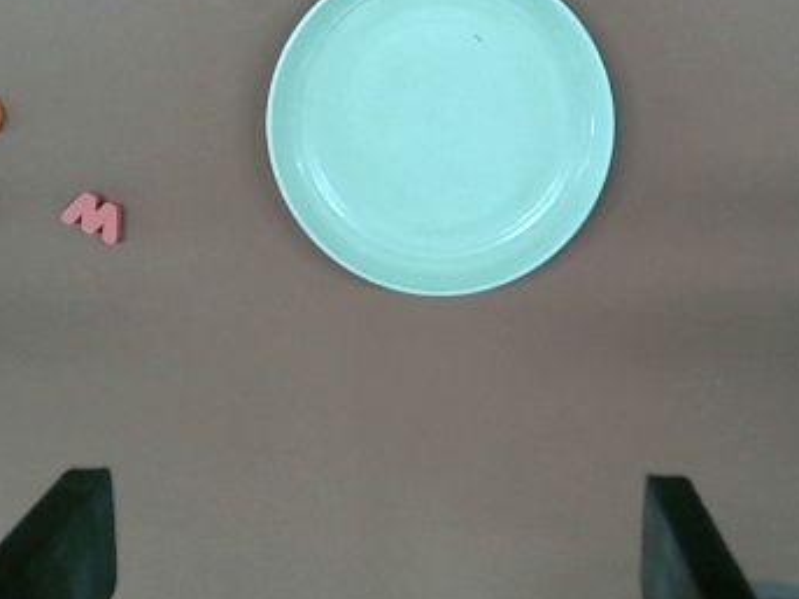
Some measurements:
1. Work out whether, in its camera frame, the gripper shifts up or down to point straight at the green plate seen at <441, 124>.
up
2. How far is the green plate seen at <441, 124> displaced sideways from the gripper fingers, in cm?
right by 1.2
3. What distance along the pointing axis separates the jaws from the green plate seen at <441, 124>, in cm? Digits only.
37.8
